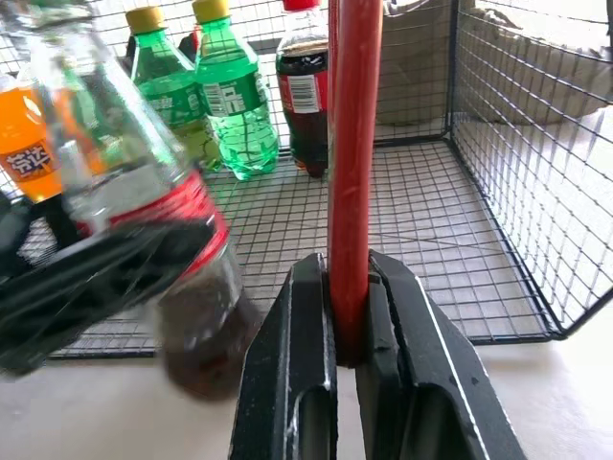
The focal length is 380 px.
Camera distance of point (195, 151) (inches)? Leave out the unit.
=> 14.6
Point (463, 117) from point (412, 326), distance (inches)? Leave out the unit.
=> 14.1
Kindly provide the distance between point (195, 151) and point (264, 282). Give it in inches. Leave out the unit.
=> 7.1
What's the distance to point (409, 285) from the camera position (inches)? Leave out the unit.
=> 3.0
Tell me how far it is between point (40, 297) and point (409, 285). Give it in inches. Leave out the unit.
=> 4.1
